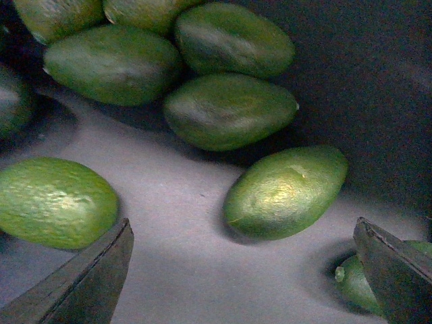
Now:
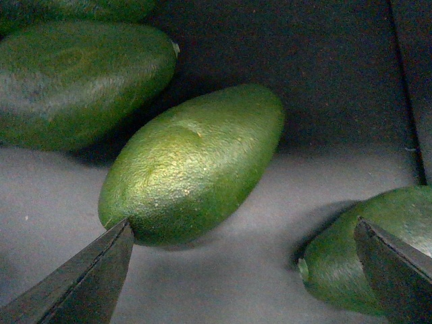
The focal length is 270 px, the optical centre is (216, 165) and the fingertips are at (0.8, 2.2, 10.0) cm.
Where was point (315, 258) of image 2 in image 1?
[352, 267]
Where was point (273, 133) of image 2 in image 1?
[342, 182]
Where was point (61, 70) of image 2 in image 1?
[240, 107]
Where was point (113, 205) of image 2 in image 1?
[245, 209]
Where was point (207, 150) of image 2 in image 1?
[309, 187]
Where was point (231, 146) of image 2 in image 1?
[322, 186]
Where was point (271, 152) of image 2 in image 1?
[338, 193]
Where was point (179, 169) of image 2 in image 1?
[292, 195]
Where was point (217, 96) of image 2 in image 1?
[313, 151]
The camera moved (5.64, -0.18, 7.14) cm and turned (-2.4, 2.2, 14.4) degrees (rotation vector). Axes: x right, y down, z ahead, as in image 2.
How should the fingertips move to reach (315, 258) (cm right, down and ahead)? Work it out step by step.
Match in image 1: (352, 267)
Lens distortion: small
With the camera's turn undone = (352, 267) rotated by (2.4, -2.2, -14.4) degrees = (357, 218)
Disparity in x = 357 - 315 = 42 px
Pixels from centre = 357 - 216 = 141 px
Depth = (focal length * move right - pixels from centre * move ahead) / disparity = (270 * 5.64 - 141 * 7.14) / 42 = (1522.8 - 1006.74) / 42 = 516.06 / 42 = 12.3 cm
Right of the camera = (x - centre x) * depth / focal length = (315 - 216) * 12.3 / 270 = 4.5 cm
Down from the camera = (y - centre y) * depth / focal length = (258 - 165) * 12.3 / 270 = 4.2 cm
Offset = (right, down, depth) - fingertips = (4.5, 4.2, 12.3) - (0.8, 2.2, 10.0) = (3.7, 2.0, 2.3) cm
Between the fingers? no
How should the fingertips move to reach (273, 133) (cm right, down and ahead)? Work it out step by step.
Match in image 1: (342, 182)
Lens distortion: small
With the camera's turn undone = (342, 182) rotated by (2.4, -2.2, -14.4) degrees = (329, 141)
Disparity in x = 329 - 273 = 56 px
Pixels from centre = 329 - 216 = 113 px
Depth = (focal length * move right - pixels from centre * move ahead) / disparity = (270 * 5.64 - 113 * 7.14) / 56 = (1522.8 - 806.82) / 56 = 715.98 / 56 = 12.8 cm
Right of the camera = (x - centre x) * depth / focal length = (273 - 216) * 12.8 / 270 = 2.7 cm
Down from the camera = (y - centre y) * depth / focal length = (133 - 165) * 12.8 / 270 = -1.5 cm
Offset = (right, down, depth) - fingertips = (2.7, -1.5, 12.8) - (0.8, 2.2, 10.0) = (1.9, -3.7, 2.8) cm
Between the fingers? no
